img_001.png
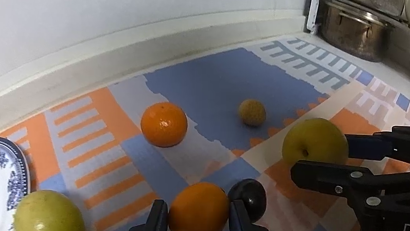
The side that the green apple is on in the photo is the left.
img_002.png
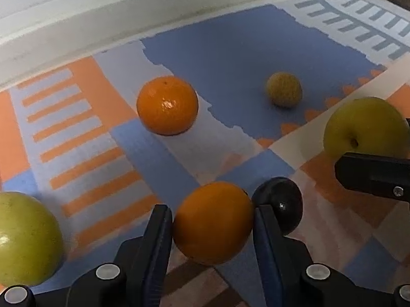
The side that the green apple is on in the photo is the left.
